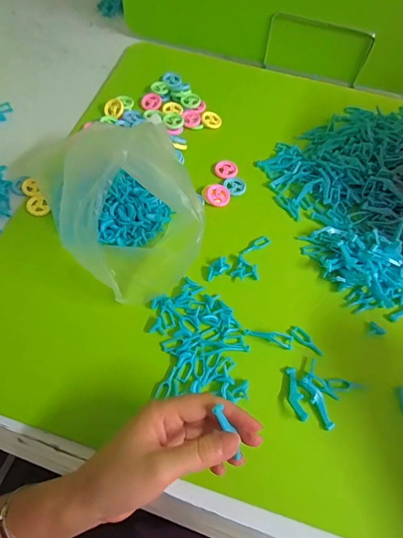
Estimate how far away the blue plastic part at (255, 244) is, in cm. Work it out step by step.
Endpoints: (239, 253), (270, 239)
Actual size ≈ 4.0 cm
Size in the image = √((270 − 239)² + (253 − 239)²) = 34 px
Focal length ≈ 370 px
Depth = focal length × actual size ÷ size in the image = 370 × 4.0 ÷ 34 = 43.5 cm
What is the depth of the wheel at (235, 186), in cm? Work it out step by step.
Endpoints: (229, 178), (241, 195)
Actual size ≈ 2.7 cm
Size in the image = √((241 − 229)² + (195 − 178)²) = 21 px
Depth = focal length × actual size ÷ size in the image = 370 × 2.7 ÷ 21 = 47.6 cm
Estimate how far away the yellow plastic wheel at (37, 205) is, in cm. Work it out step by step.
Endpoints: (31, 196), (42, 216)
Actual size ≈ 2.8 cm
Size in the image = √((42 − 31)² + (216 − 196)²) = 23 px
Depth = focal length × actual size ÷ size in the image = 370 × 2.8 ÷ 23 = 45.0 cm
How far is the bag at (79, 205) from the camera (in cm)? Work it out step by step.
Endpoints: (68, 136), (171, 291)
Actual size ≈ 18.3 cm
Size in the image = √((171 − 68)² + (291 − 136)²) = 186 px
Depth = focal length × actual size ÷ size in the image = 370 × 18.3 ÷ 186 = 36.4 cm
